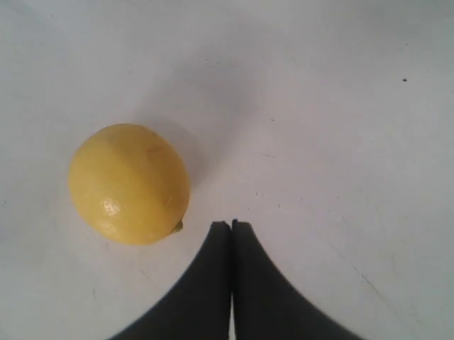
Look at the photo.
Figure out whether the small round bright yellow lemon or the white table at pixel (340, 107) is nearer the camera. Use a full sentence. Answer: Comparing the white table and the small round bright yellow lemon, the smaller distance from the camera belongs to the small round bright yellow lemon.
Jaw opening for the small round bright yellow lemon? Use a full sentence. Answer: To grasp the small round bright yellow lemon, the gripper must open about 5.6 centimeters.
